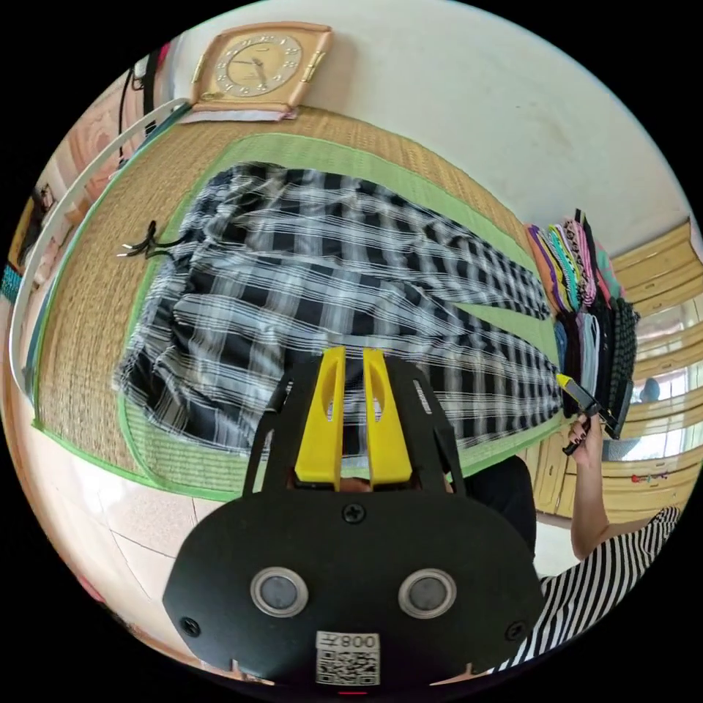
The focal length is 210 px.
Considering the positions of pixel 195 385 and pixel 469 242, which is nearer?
pixel 195 385

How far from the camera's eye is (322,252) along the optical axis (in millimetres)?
268

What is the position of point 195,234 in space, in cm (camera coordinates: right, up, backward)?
(-22.3, 17.3, -20.6)

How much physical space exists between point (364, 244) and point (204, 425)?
13.01 inches

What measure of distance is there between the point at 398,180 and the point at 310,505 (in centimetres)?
57.1

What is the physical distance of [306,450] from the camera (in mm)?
68

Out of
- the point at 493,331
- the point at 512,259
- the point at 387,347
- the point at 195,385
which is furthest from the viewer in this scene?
the point at 512,259

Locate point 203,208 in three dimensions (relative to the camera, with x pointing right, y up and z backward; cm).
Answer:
(-22.8, 22.7, -21.1)

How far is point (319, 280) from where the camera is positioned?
26.0 centimetres

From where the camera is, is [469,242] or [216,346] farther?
[469,242]

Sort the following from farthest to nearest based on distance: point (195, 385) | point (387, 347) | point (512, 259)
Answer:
1. point (512, 259)
2. point (387, 347)
3. point (195, 385)

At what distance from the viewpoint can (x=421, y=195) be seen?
38.9cm

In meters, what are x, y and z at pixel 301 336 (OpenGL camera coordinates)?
(-0.062, 0.025, -0.240)

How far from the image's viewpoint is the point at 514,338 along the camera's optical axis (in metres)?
0.42

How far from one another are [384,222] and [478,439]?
16.67 inches

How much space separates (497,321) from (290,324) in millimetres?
443

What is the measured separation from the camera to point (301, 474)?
6.1 centimetres

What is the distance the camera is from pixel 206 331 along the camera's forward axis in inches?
7.97

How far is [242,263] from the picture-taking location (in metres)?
0.23

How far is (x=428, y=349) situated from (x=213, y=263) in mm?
330

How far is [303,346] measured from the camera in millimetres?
238

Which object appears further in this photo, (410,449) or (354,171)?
(354,171)

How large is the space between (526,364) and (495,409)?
0.690ft
